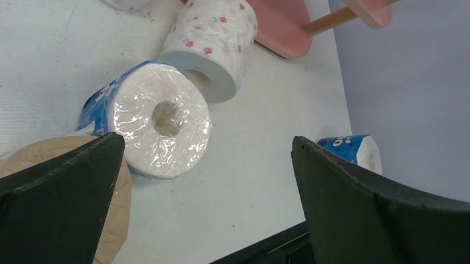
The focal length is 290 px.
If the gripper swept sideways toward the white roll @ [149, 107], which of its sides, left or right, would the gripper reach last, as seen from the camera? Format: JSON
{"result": "left"}
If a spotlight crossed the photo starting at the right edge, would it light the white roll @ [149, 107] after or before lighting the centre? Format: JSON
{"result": "after"}
